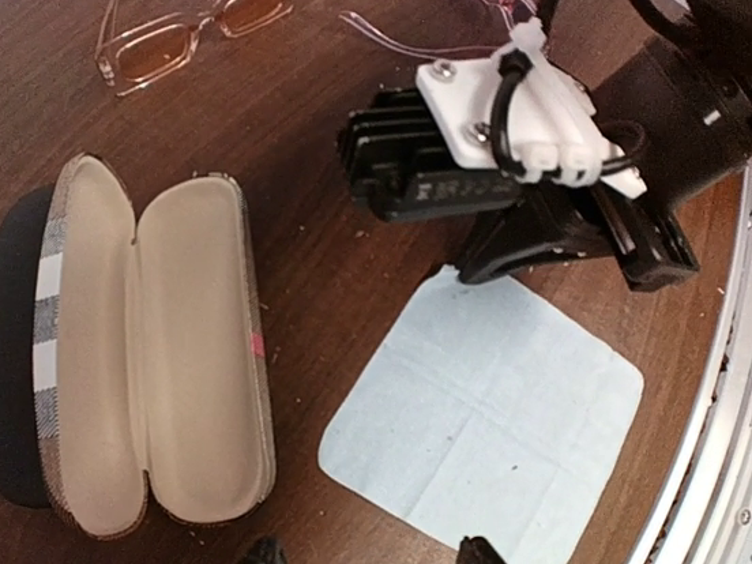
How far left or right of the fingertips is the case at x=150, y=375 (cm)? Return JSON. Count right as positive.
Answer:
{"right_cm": -10.0}
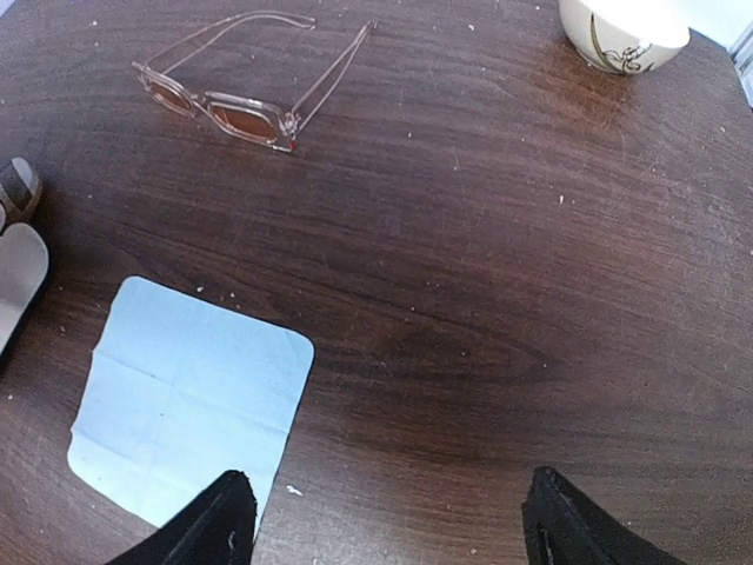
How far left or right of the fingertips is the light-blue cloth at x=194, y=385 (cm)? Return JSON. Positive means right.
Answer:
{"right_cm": -10.7}
